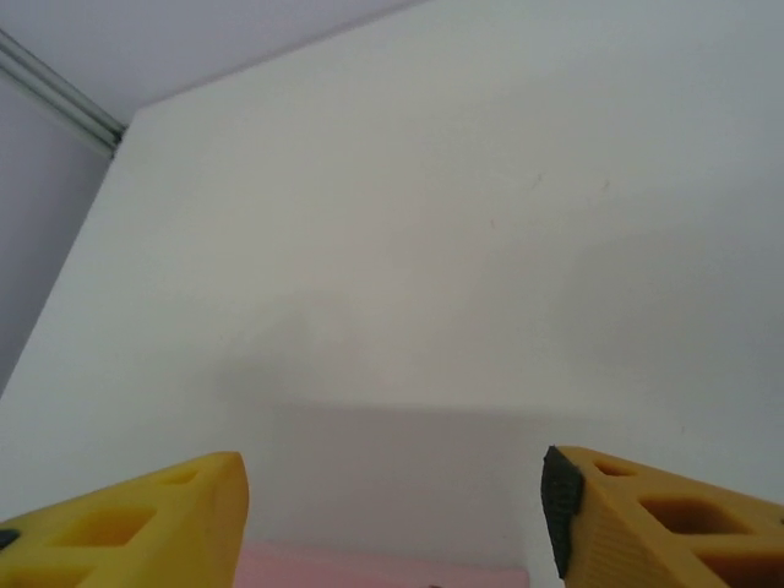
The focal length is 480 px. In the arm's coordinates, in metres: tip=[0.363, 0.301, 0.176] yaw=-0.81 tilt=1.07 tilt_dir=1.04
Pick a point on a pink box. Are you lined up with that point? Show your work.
Pink box: at (368, 571)
Spot straight below the gripper: (550, 534)
Error right in the picture ~ -0.092 m
Error up in the picture ~ -0.014 m
Picture right, in the arm's axes = (cos(yaw), sin(yaw)) = (cos(-0.81), sin(-0.81)) = (0.689, -0.724)
Picture up, in the arm's axes = (-sin(yaw), cos(yaw)) = (0.724, 0.689)
Move = error right * picture right + error up * picture up = -0.092 * (0.689, -0.724) + (-0.014) * (0.724, 0.689) = (-0.074, 0.057) m
Target = tip + move = (0.363, 0.301) + (-0.074, 0.057) = (0.289, 0.358) m
Distance to move = sqrt((-0.074)**2 + 0.057**2) = 0.093 m
Lined up (within 0.02 m)? 0.093 >= 0.02, so no
